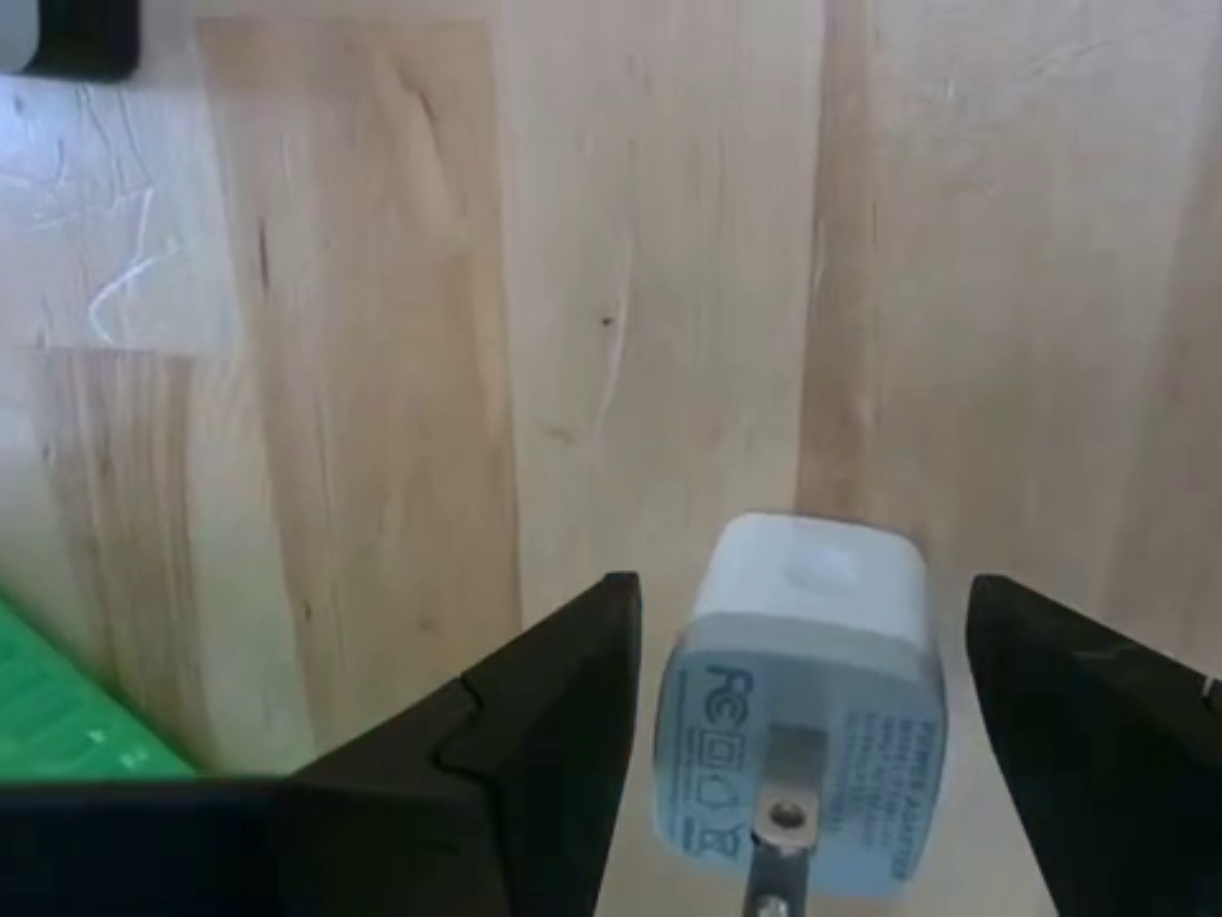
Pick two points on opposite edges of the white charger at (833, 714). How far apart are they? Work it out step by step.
Physical size ~ 3.3 cm
Endpoints: (658, 714), (945, 714)
Size in pixels = 945 - 658 = 287 px
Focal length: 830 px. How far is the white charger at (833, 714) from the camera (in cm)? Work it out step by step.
Depth = focal length * physical size / size in pixels = 830 * 3.3 / 287 = 9.5 cm
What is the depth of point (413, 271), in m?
0.123
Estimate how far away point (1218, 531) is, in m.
0.120
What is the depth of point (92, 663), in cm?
15.5
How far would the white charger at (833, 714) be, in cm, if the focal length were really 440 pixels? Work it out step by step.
Depth = focal length * physical size / size in pixels = 440 * 3.3 / 287 = 5.1 cm
